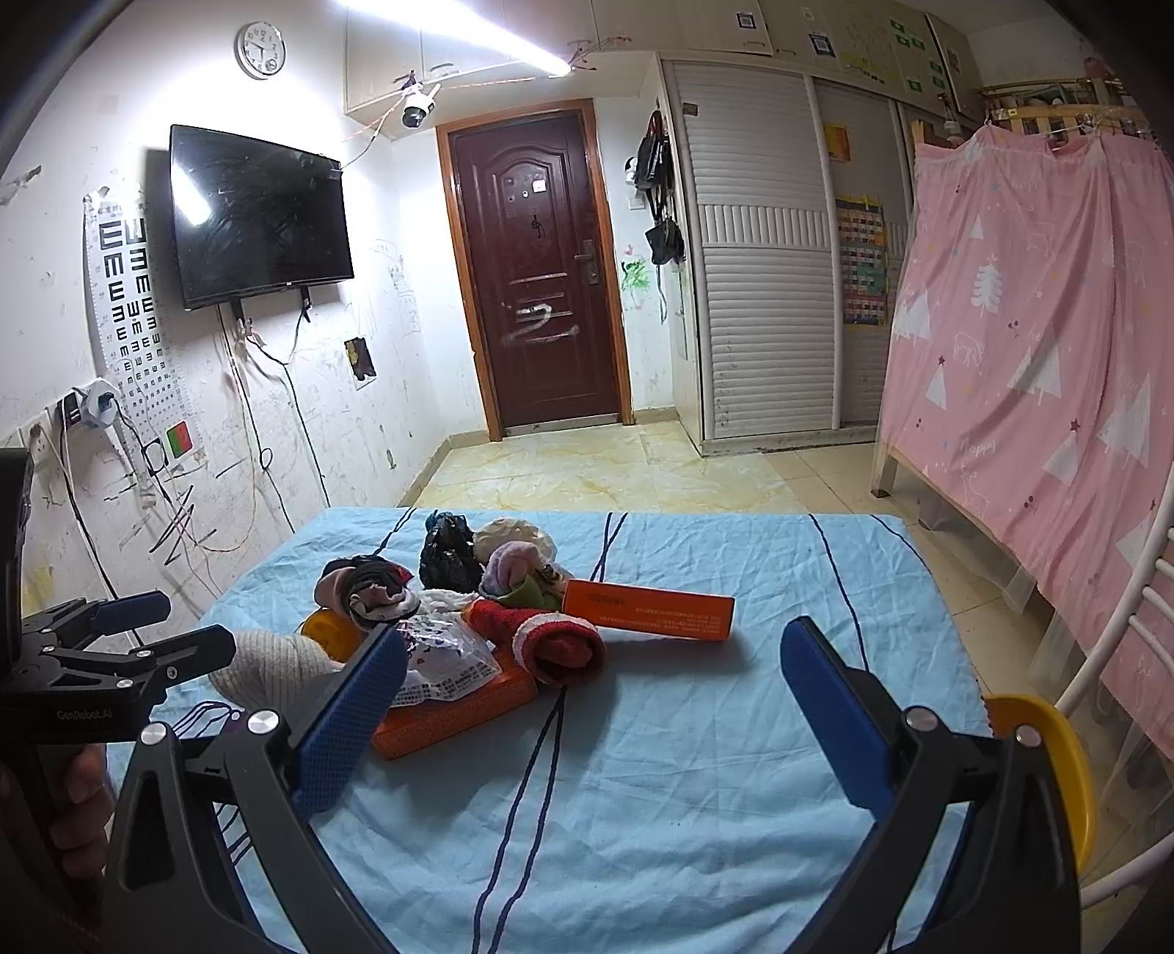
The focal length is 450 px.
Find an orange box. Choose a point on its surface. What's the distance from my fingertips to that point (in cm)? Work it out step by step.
Where the fingertips would meet: pixel (592, 625), depth ≈ 12.9 cm
Orange box: pixel (605, 604), depth ≈ 23.9 cm
Ahead = object depth - fingertip depth = 23.9 - 12.9 = 11.0 cm
Right of the fingertips ≈ 0.8 cm
Down from the fingertips ≈ 1.9 cm
Straight-line distance = √(ahead² + right² + down²) = √(11.0² + 0.8² + 1.9²) = 11.2 cm
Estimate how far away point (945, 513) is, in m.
1.378
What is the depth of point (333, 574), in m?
0.236
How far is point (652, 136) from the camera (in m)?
1.522
